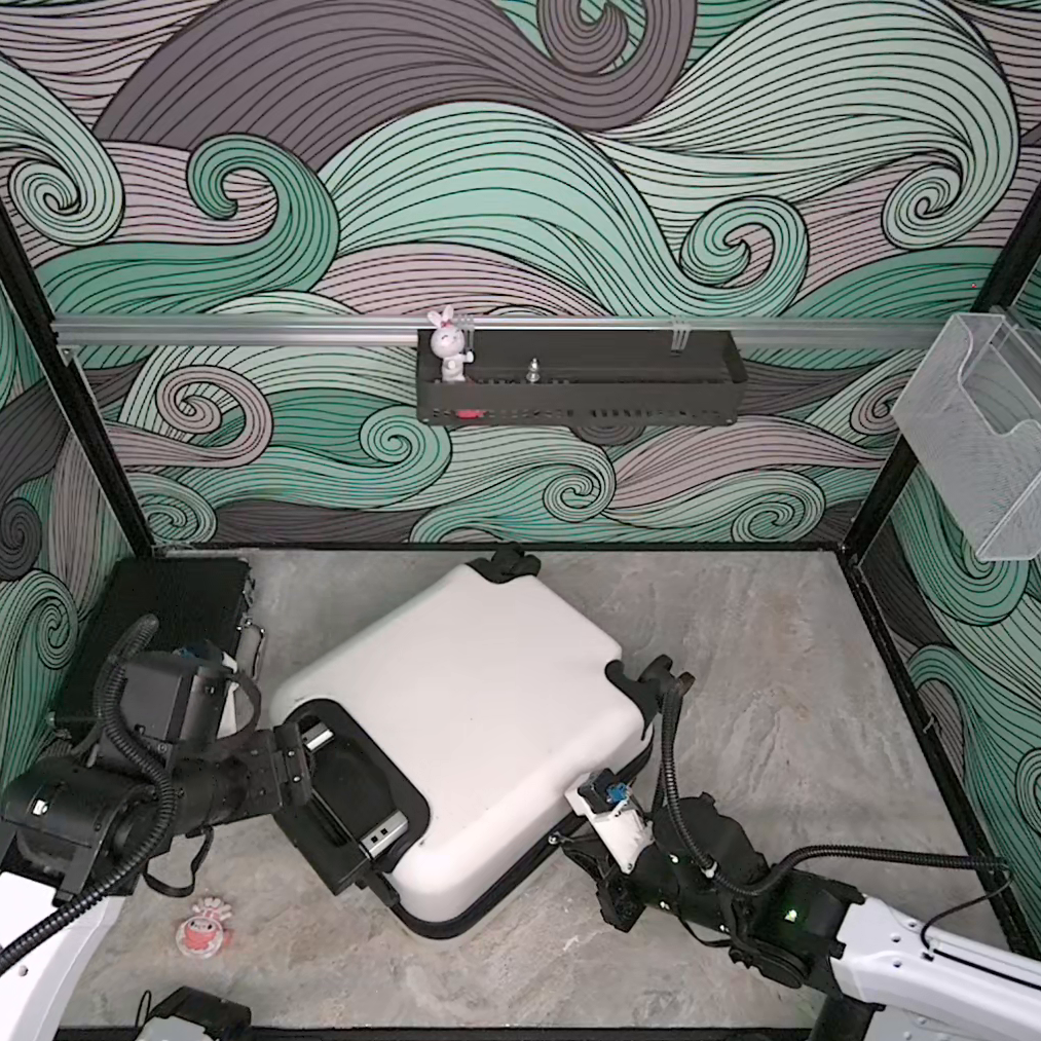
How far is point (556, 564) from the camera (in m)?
1.22
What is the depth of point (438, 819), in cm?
71.2
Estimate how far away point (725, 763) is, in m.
0.98
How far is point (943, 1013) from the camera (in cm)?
51.4
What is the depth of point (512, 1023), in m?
0.79
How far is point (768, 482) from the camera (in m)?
1.19
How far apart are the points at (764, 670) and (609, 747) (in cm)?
41.3
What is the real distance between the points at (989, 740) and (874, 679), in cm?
15.6
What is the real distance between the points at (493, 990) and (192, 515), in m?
0.86
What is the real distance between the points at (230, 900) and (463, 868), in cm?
32.9
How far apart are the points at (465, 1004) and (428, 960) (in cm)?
6.0
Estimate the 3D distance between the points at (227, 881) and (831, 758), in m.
0.78
